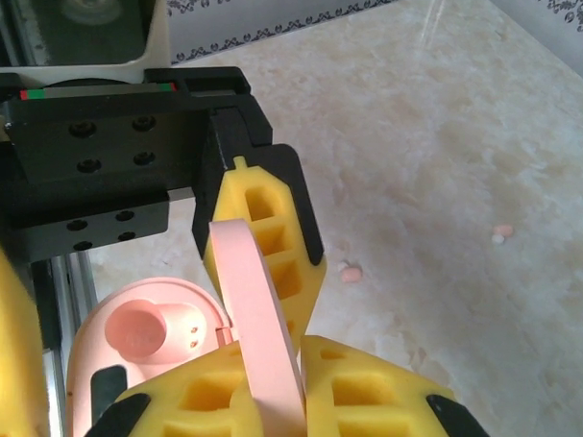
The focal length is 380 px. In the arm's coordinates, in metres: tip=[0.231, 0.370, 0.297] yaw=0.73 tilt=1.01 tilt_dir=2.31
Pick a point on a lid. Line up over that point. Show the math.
Lid: pixel (255, 312)
Going straight down, the gripper lands at: (290, 353)
Gap right in the image ≈ -0.006 m
Gap up in the image ≈ 0.001 m
Image right, in the arm's axes = (cos(yaw), sin(yaw)) = (cos(0.73), sin(0.73)) = (0.745, 0.667)
Image up, in the arm's axes = (-sin(yaw), cos(yaw)) = (-0.667, 0.745)
Move = gap right × image right + gap up × image up = -0.006 × (0.745, 0.667) + 0.001 × (-0.667, 0.745) = (-0.005, -0.003) m
New position = tip + move = (0.231, 0.370) + (-0.005, -0.003) = (0.226, 0.367) m
Distance to move = √((-0.005)² + (-0.003)²) = 0.006 m
Lined up to begin with (within 0.02 m)? 0.006 < 0.02, so yes
